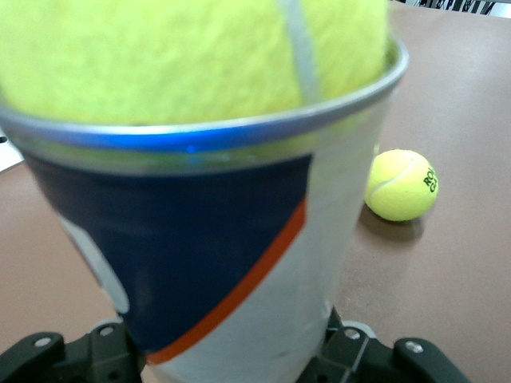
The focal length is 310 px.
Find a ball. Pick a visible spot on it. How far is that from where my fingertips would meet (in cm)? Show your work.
Where the fingertips would meet: pixel (238, 311), depth: about 16.4 cm
Ball: pixel (402, 191), depth: about 27.5 cm
Forward = object depth - fingertip depth = 27.5 - 16.4 = 11.1 cm
Right of the fingertips: about 13.9 cm
Down from the fingertips: about -6.6 cm
Straight-line distance = sqrt(forward^2 + right^2 + down^2) = sqrt(11.1^2 + 13.9^2 + (-6.6)^2) = 19.0 cm
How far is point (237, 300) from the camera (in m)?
0.079
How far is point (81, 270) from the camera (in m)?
0.269
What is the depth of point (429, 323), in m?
0.231
